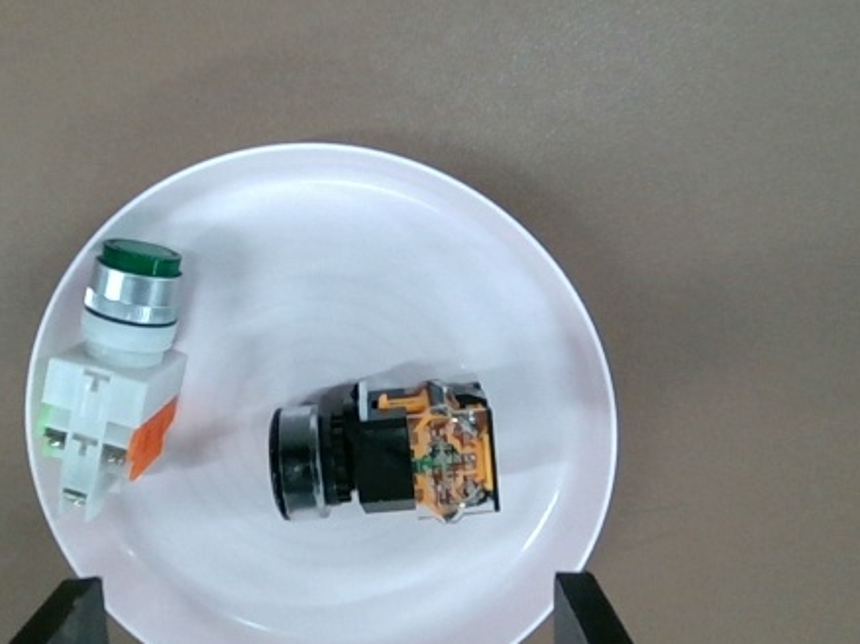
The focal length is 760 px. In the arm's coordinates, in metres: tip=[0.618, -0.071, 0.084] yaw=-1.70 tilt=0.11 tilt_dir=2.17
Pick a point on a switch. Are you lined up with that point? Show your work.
Switch: at (385, 456)
Going straight down, the gripper lands at: (357, 473)
Error right in the picture ≈ 0.008 m
Error up in the picture ≈ 0.005 m
Picture right, in the arm's axes = (cos(yaw), sin(yaw)) = (cos(-1.70), sin(-1.70)) = (-0.129, -0.992)
Picture up, in the arm's axes = (-sin(yaw), cos(yaw)) = (0.992, -0.129)
Move = error right × picture right + error up × picture up = 0.008 × (-0.129, -0.992) + 0.005 × (0.992, -0.129) = (0.004, -0.009) m
Goal = tip + move = (0.618, -0.071) + (0.004, -0.009) = (0.622, -0.080) m
Length of the move = √(0.004² + (-0.009)²) = 0.010 m
Lined up (within 0.02 m)? 0.010 < 0.02, so yes
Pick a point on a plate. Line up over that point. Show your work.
Plate: at (338, 232)
Going straight down, the gripper lands at: (357, 473)
Error right in the picture ≈ -0.007 m
Error up in the picture ≈ 0.069 m
Picture right, in the arm's axes = (cos(yaw), sin(yaw)) = (cos(-1.70), sin(-1.70)) = (-0.129, -0.992)
Picture up, in the arm's axes = (-sin(yaw), cos(yaw)) = (0.992, -0.129)
Move = error right × picture right + error up × picture up = -0.007 × (-0.129, -0.992) + 0.069 × (0.992, -0.129) = (0.069, -0.002) m
Goal = tip + move = (0.618, -0.071) + (0.069, -0.002) = (0.687, -0.073) m
Length of the move = √(0.069² + (-0.002)²) = 0.069 m
Lined up already (within 0.02 m)? 0.069 ≥ 0.02, so no
